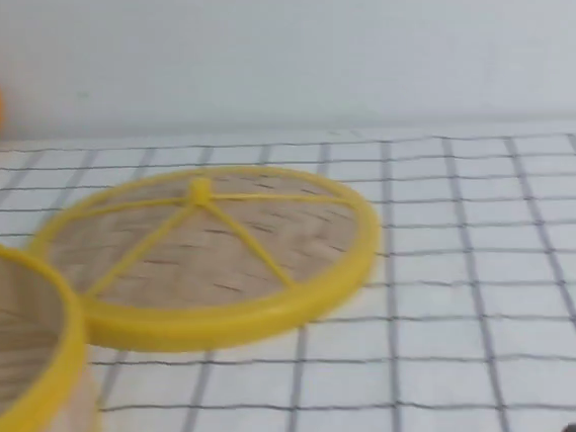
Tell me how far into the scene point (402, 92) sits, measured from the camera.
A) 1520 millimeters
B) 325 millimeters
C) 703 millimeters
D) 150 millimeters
C) 703 millimeters
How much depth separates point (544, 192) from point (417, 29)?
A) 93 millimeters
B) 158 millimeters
A) 93 millimeters
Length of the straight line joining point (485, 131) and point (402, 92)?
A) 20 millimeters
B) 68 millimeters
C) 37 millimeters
B) 68 millimeters
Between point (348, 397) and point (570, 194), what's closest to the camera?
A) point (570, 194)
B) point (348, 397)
B) point (348, 397)
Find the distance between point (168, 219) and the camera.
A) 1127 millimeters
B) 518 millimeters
B) 518 millimeters
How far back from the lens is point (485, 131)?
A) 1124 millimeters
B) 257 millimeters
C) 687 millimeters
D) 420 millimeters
C) 687 millimeters
